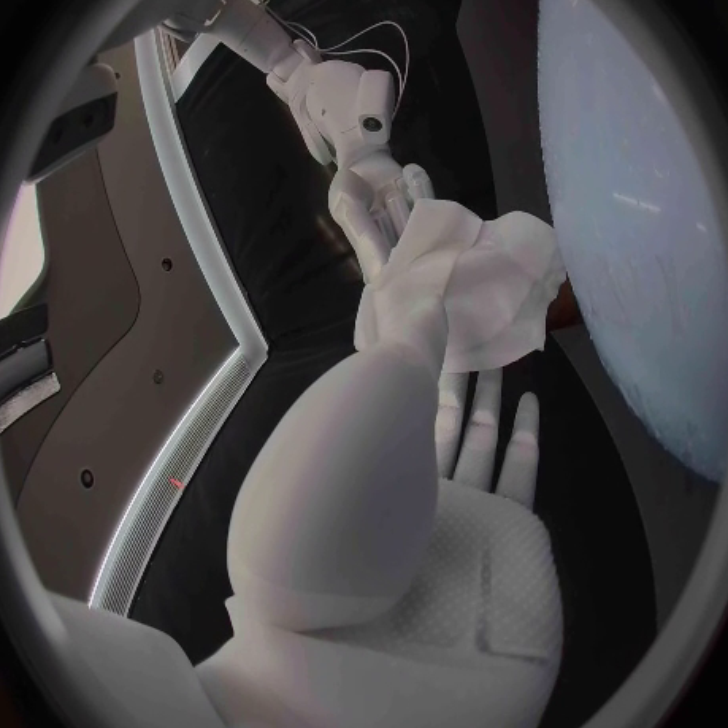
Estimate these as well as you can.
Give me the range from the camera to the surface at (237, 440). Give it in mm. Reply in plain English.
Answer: The estimated depth of the surface at (237, 440) from the camera is 1054 mm.
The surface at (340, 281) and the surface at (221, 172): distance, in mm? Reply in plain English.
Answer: Measured point to point, the surface at (340, 281) and the surface at (221, 172) are 992 mm apart.
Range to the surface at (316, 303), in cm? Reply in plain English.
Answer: Along the camera's viewing axis, the surface at (316, 303) is 136.0 cm out.
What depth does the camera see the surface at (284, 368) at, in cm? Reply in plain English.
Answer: Along the camera's viewing axis, the surface at (284, 368) is 133.2 cm out.
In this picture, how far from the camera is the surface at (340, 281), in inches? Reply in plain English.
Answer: The depth of the surface at (340, 281) is 48.9 in.
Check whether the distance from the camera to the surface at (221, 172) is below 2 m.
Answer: Yes
